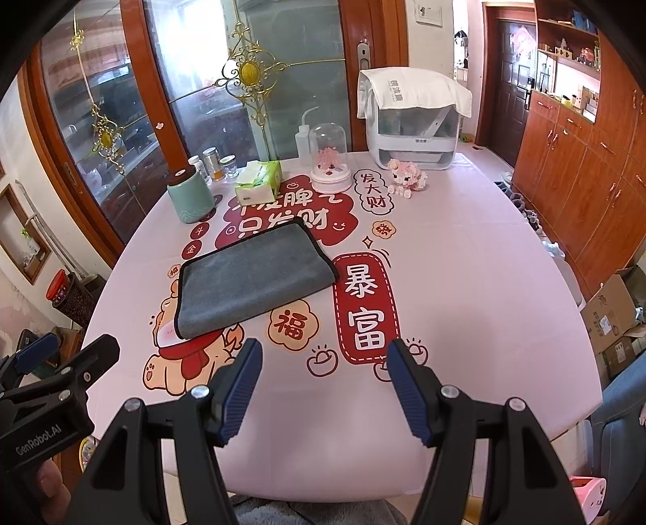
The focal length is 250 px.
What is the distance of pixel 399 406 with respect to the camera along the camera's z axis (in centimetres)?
28.9

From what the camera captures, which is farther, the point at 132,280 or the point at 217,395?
the point at 132,280

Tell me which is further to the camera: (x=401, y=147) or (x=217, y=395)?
(x=401, y=147)

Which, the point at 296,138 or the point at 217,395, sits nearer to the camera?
the point at 217,395

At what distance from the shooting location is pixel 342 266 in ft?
1.475

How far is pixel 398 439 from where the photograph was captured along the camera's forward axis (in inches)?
10.25

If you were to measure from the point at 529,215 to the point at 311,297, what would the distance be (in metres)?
2.107

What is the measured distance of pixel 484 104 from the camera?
6.661ft

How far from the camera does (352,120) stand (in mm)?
700

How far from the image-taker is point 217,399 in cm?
7.4

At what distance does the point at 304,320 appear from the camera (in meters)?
0.388

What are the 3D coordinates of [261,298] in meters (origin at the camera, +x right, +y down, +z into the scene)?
(-0.103, 0.034, 0.399)

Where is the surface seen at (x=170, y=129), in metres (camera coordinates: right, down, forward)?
(-0.549, -0.529, 0.634)

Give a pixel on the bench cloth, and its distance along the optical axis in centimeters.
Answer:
(256,281), 43.2 centimeters

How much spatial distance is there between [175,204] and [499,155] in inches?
135.92

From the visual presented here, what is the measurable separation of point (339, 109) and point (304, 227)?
0.498 metres

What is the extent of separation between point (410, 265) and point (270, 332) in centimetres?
27.3

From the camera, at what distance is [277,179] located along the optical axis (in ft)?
2.050
